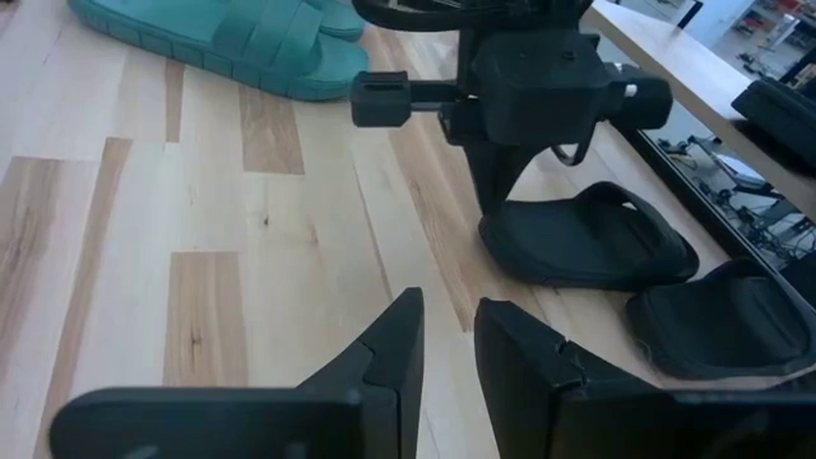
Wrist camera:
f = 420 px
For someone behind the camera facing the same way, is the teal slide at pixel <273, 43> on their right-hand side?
no
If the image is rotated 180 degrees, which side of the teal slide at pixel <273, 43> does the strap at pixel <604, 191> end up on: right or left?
left
